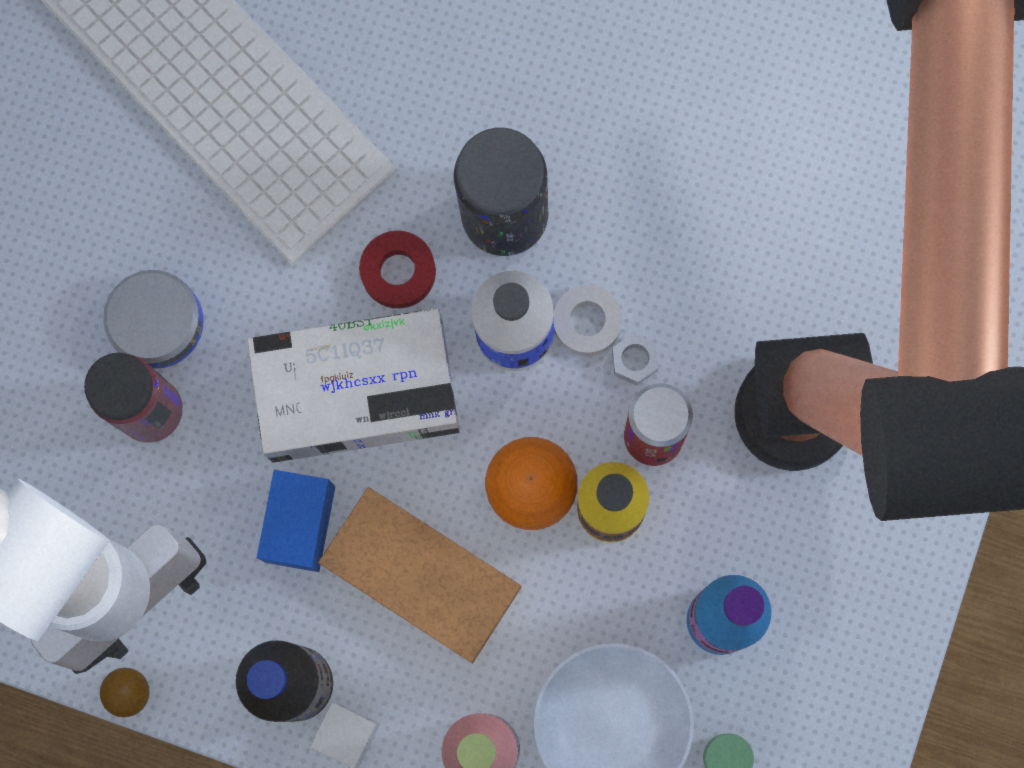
Question: What's the camera depth reading for the bottle at [729, 615] in m?
Answer: Around 1.5 m.

Question: What's the as-the-crow-flies distance from the bottle at [729, 615] to the nut at [638, 344] in m?
Answer: Around 0.3 m.

Question: Taking depth into account, what's the distance between the can at [657, 424] and the spot at [319, 412] in m?
Answer: Around 0.3 m.

Question: Give me the range from the camera to the nut at [638, 344]. Use m.
Answer: Around 1.8 m.

Question: The jar at [133, 397] — depth in m?
Answer: Around 1.6 m.

